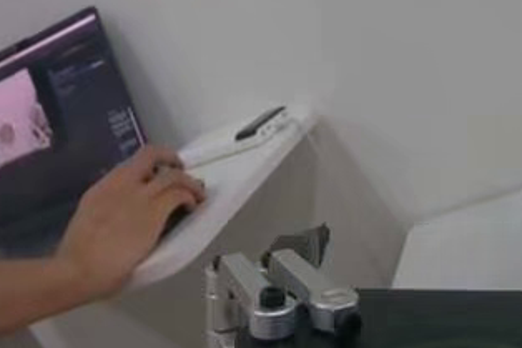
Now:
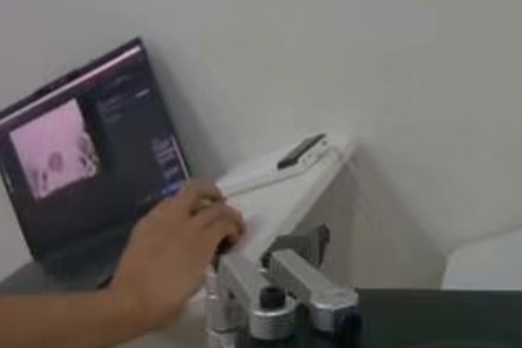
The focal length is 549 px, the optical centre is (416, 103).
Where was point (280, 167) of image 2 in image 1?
[238, 138]
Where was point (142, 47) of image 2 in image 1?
[96, 15]
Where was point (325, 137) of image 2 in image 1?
[284, 109]
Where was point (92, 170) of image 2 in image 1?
[45, 142]
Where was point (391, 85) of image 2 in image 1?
[352, 58]
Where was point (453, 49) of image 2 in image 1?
[414, 21]
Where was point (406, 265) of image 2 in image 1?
[367, 238]
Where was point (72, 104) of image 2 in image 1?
[23, 74]
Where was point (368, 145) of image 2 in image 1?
[328, 118]
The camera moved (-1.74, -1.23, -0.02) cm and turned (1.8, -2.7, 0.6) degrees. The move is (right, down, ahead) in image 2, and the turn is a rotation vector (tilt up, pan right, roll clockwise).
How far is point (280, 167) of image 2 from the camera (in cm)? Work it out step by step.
Match in image 1: (238, 138)
Lens distortion: small
With the camera's turn undone = (238, 138) rotated by (-1.8, 2.7, -0.6) degrees = (266, 156)
Disparity in x = 266 - 280 = -14 px
Pixels from centre = 266 - 416 = -150 px
Depth = (focal length · move right - pixels from centre · move ahead) / disparity = (549 · (-1.74) - (-150) · (-0.02)) / (-14) = (-955.26 - 3) / (-14) = -958.26 / (-14) = 68.4 cm
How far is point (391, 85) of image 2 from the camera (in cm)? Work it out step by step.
Match in image 1: (352, 58)
Lens distortion: small
With the camera's turn undone = (352, 58) rotated by (-1.8, 2.7, -0.6) degrees = (378, 76)
Disparity in x = 378 - 391 = -13 px
Pixels from centre = 378 - 416 = -38 px
Depth = (focal length · move right - pixels from centre · move ahead) / disparity = (549 · (-1.74) - (-38) · (-0.02)) / (-13) = (-955.26 - 0.76) / (-13) = -956.02 / (-13) = 73.5 cm
